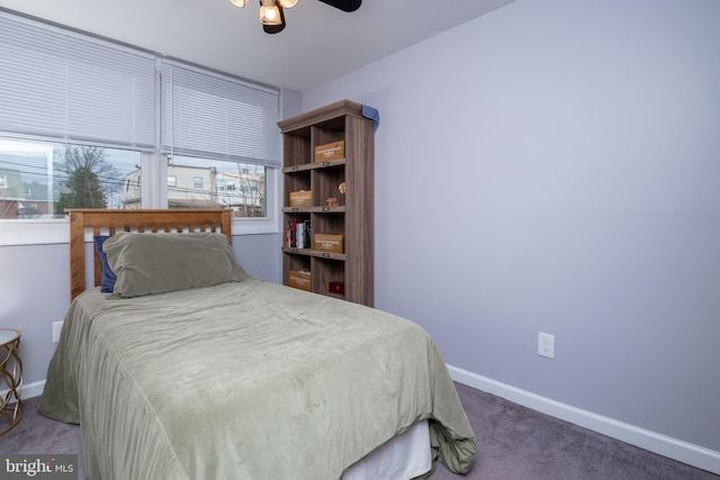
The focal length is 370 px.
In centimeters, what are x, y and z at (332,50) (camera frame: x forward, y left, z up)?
(264, 20, 137)

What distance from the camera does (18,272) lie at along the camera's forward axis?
2.16 metres

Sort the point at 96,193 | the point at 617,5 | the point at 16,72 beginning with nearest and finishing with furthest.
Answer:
the point at 617,5 < the point at 16,72 < the point at 96,193

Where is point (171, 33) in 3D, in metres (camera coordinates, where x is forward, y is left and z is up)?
(2.37, 1.22, 1.34)

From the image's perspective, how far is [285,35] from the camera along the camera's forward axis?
2.42 metres

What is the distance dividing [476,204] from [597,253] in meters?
0.72

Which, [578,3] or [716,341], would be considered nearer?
[716,341]

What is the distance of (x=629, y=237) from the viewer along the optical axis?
1.75 meters

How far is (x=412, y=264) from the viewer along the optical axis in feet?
8.78

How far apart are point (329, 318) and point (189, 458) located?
82 cm

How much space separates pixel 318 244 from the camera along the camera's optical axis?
9.72ft

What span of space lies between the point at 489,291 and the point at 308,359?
1457 millimetres

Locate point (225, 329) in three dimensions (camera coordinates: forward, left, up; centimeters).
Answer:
(148, 54, -36)

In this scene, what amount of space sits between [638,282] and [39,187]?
3424 millimetres

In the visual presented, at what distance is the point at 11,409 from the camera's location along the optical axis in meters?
2.05

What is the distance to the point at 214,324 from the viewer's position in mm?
1555

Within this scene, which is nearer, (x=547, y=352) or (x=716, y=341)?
(x=716, y=341)

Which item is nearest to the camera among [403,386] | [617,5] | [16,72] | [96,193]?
[403,386]

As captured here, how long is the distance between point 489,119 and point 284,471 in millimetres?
2091

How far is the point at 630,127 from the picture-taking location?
1.73m

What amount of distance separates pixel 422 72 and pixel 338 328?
1.95 m

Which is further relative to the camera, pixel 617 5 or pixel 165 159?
pixel 165 159

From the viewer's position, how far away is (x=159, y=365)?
44.4 inches
